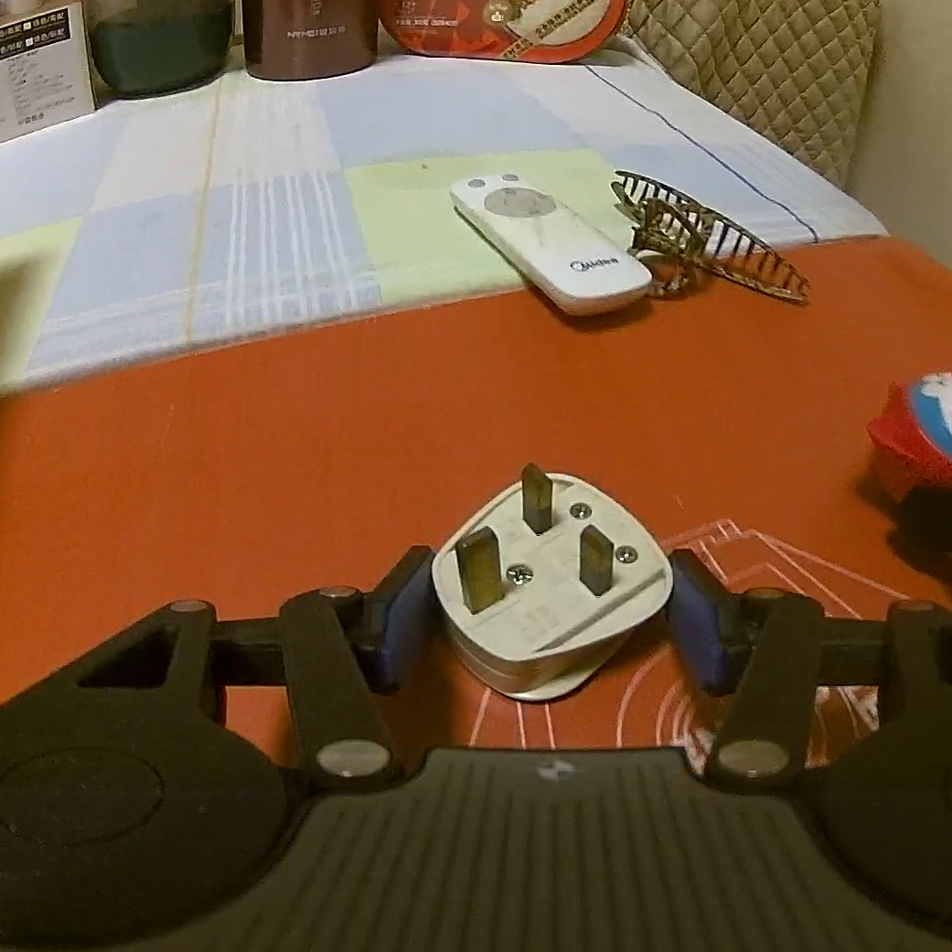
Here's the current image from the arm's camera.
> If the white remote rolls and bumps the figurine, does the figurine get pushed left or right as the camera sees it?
right
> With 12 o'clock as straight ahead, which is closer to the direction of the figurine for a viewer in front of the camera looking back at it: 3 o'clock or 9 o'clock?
9 o'clock
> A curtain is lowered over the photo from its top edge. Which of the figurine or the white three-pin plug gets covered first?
the figurine
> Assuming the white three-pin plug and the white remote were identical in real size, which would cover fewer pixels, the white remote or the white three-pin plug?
the white remote
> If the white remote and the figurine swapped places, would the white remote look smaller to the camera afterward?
no
